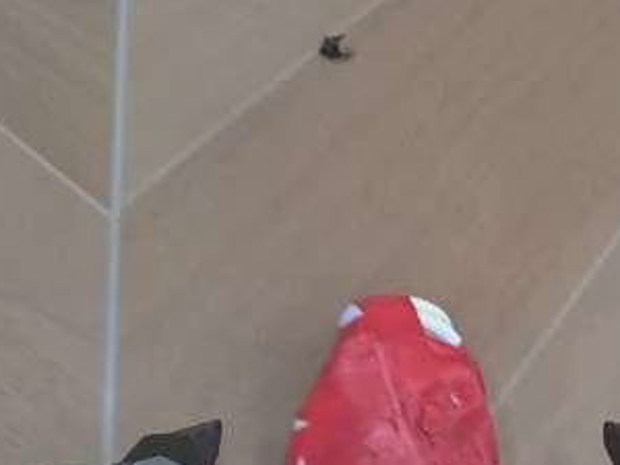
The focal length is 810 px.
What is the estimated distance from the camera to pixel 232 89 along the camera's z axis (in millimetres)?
307

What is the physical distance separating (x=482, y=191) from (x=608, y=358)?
75mm

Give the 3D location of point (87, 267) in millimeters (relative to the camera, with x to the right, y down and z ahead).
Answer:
(-70, 11, 264)

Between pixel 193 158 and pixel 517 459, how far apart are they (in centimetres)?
15.0

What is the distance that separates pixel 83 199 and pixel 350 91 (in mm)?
107

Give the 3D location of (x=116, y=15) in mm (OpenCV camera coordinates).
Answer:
(-74, -84, 320)

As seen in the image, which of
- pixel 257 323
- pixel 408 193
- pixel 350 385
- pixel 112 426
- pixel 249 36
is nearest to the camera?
pixel 350 385

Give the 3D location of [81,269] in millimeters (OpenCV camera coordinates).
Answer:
(-72, 12, 264)

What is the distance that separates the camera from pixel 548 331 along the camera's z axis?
0.269 metres

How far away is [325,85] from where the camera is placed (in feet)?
1.026

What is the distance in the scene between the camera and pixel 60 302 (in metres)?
0.257

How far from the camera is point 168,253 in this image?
270 mm

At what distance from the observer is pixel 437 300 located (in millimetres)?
271

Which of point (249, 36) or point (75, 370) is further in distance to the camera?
point (249, 36)

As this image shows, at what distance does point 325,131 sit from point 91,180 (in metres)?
0.085

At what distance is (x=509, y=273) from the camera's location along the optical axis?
0.279m

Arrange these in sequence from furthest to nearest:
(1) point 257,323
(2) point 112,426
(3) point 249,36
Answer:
(3) point 249,36
(1) point 257,323
(2) point 112,426

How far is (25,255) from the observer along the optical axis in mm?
264

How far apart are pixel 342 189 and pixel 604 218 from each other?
0.326 feet

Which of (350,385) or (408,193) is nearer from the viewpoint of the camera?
(350,385)

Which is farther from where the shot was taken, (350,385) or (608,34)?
(608,34)

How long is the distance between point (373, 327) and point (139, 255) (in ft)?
0.290

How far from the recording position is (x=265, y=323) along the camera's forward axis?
0.853ft
